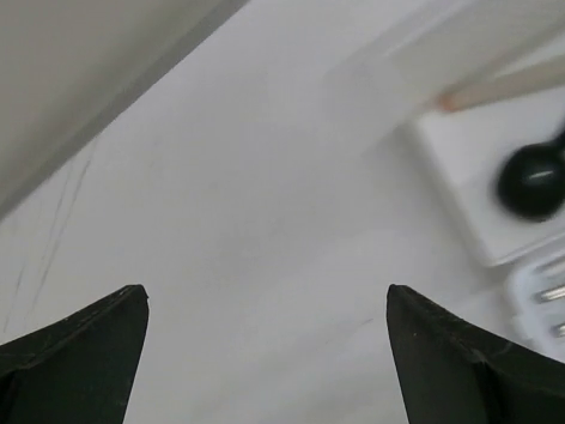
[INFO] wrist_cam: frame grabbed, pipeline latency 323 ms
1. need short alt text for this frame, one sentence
Blurry wrist-camera view of an open gripper over a mostly bare white surface, with white containers and a few items at the right.
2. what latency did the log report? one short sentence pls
The log reported a pipeline latency of 323 ms.
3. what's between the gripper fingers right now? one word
Nothing
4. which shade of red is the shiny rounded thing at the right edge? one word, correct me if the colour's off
Black
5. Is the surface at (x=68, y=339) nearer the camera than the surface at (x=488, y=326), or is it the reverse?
surface at (x=68, y=339)
